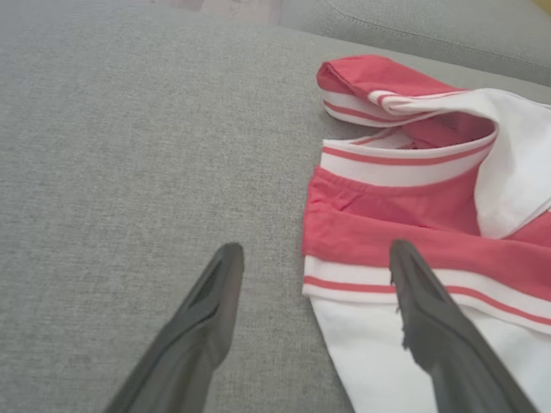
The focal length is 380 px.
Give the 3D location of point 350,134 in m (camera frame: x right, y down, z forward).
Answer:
(0.048, -0.046, 0.239)

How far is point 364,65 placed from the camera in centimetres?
22.2

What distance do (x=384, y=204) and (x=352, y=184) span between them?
0.019m

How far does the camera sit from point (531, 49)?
58.4cm

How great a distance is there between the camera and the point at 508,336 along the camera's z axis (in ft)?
0.485

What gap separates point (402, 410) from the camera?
126 millimetres

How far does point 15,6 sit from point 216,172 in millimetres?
250

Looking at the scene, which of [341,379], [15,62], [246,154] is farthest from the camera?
[15,62]

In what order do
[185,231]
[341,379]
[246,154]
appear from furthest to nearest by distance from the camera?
[246,154]
[185,231]
[341,379]

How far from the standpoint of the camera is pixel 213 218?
180 millimetres

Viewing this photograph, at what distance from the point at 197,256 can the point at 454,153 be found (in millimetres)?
132

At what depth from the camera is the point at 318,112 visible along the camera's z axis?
253 millimetres

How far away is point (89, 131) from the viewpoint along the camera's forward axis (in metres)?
0.210

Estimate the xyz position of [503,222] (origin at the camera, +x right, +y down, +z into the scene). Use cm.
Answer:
(11.5, 0.8, 18.0)

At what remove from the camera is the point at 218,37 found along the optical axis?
32.2 cm

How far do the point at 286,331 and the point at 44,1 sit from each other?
0.341 meters

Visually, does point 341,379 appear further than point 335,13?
No

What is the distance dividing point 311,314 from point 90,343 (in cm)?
8.3

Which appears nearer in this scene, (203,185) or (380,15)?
(203,185)

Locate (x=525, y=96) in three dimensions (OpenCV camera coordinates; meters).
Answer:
(0.243, -0.109, 0.346)

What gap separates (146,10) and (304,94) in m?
0.182

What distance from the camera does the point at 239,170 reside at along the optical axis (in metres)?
0.203
